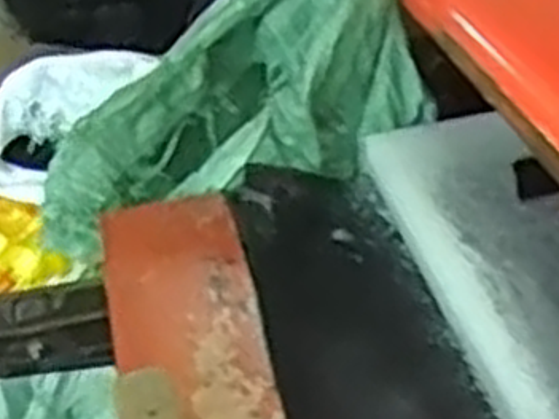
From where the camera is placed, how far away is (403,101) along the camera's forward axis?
1122 millimetres

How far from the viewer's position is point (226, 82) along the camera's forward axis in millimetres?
1152

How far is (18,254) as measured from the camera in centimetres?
185.7

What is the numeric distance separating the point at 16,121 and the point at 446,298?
0.99m

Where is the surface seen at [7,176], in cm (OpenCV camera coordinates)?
(-39.8, -4.9, 180.4)

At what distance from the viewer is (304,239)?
991 mm

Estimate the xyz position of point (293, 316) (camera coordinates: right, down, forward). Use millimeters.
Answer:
(11, 79, 901)

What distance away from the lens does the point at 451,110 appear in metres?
1.11

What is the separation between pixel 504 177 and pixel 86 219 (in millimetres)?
381

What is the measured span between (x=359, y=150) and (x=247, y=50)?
14.1 centimetres

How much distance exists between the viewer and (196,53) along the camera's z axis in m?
1.10

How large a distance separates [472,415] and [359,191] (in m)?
0.34

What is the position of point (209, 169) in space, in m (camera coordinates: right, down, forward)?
(-0.063, -0.036, 1.102)

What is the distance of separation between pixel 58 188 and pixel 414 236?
0.33 metres

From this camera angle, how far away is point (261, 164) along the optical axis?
3.520 ft

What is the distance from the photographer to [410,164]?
1.06 meters

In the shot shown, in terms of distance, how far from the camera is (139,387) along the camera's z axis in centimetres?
78.4
